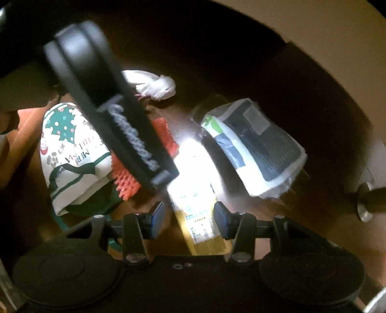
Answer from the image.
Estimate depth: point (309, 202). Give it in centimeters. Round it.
24

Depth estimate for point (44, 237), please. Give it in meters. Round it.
0.23

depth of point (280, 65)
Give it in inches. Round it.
11

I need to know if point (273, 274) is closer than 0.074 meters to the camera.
yes

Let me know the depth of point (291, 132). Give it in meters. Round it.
0.26

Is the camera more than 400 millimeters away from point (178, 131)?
no

